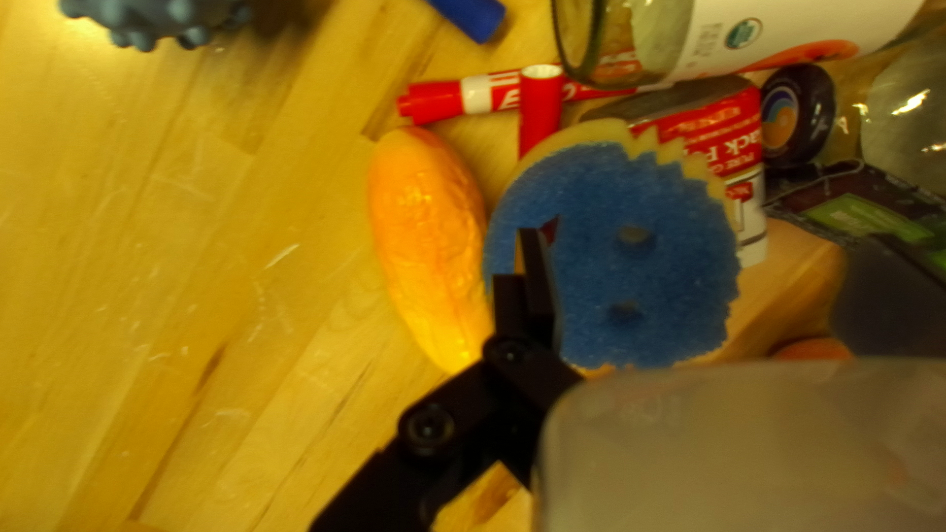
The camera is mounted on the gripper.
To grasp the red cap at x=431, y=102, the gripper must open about 1.6 cm.
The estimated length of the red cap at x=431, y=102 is 2.7 cm.
